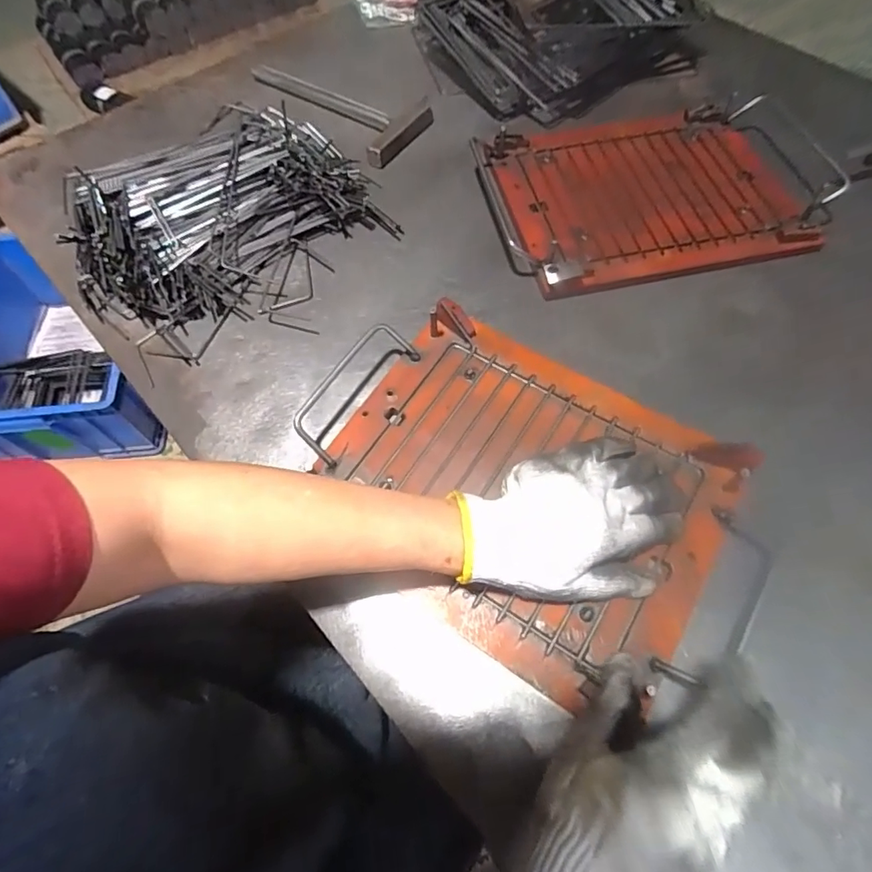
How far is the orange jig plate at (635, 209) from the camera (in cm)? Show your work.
Edges: (495, 228), (839, 164)
Physical size ≈ 37.8 cm
Size in the image = √((839 - 495)² + (228 - 164)²) = 350 px
Focal length ≈ 520 px
Distance = focal length × physical size / size in the image = 520 × 37.8 / 350 = 56.2 cm
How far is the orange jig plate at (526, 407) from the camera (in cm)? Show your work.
Edges: (318, 451), (686, 628)
Physical size ≈ 33.3 cm
Size in the image = √((686 - 318)² + (628 - 451)²) = 408 px
Distance = focal length × physical size / size in the image = 520 × 33.3 / 408 = 42.4 cm
